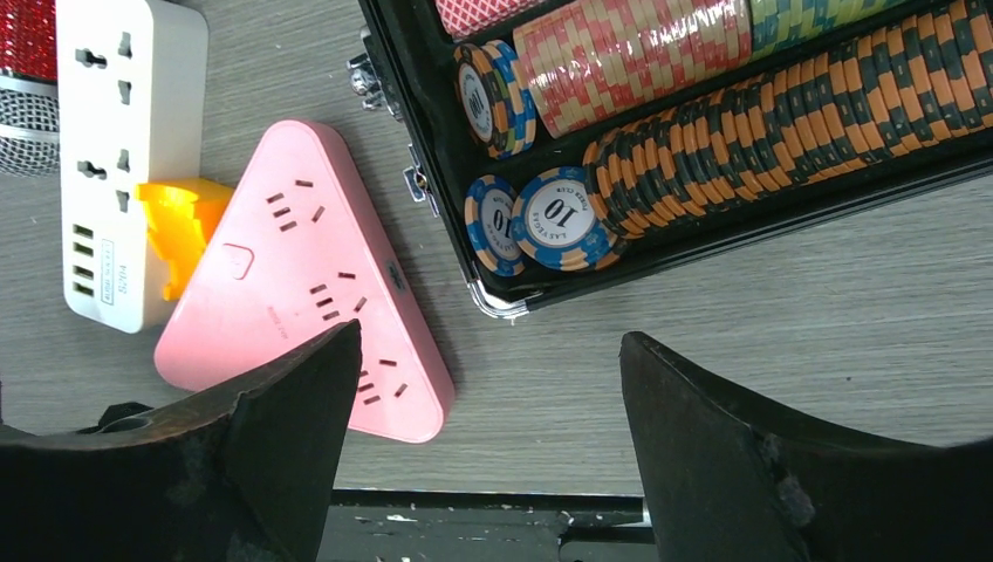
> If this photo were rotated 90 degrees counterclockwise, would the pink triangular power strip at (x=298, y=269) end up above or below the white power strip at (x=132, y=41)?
above
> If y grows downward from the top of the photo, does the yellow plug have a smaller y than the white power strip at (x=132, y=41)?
no
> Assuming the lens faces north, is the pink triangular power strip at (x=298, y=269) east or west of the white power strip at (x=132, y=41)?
east
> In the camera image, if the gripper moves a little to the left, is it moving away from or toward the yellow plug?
toward
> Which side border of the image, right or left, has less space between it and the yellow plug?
left
